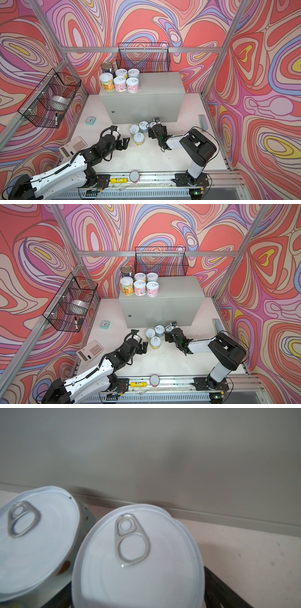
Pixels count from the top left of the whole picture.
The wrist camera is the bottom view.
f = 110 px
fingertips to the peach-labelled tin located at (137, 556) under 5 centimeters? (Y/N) Y
